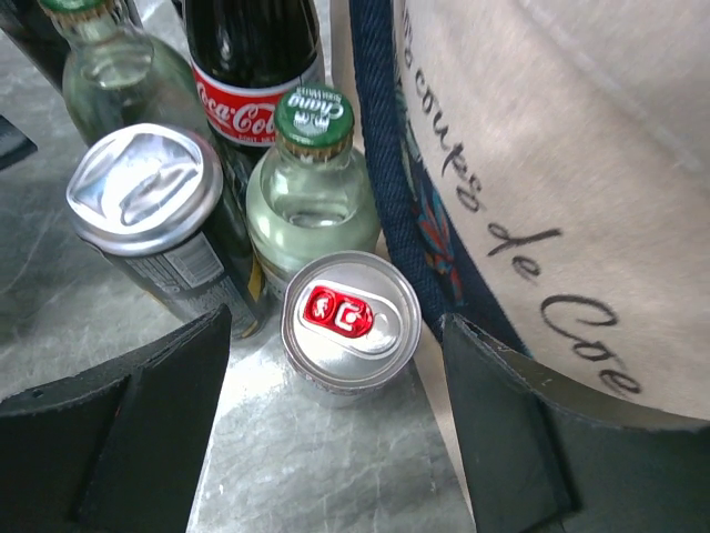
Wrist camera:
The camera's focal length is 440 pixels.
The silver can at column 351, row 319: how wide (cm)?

My estimate is 5.2 cm.

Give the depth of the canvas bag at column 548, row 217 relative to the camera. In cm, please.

About 10.1 cm.

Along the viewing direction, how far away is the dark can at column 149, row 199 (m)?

0.150 m or so.

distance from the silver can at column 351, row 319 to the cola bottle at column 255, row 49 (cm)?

Roughly 10.8 cm.

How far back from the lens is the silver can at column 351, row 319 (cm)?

About 15.8 cm from the camera.

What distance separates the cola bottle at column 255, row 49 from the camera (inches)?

Roughly 6.5 in from the viewpoint.

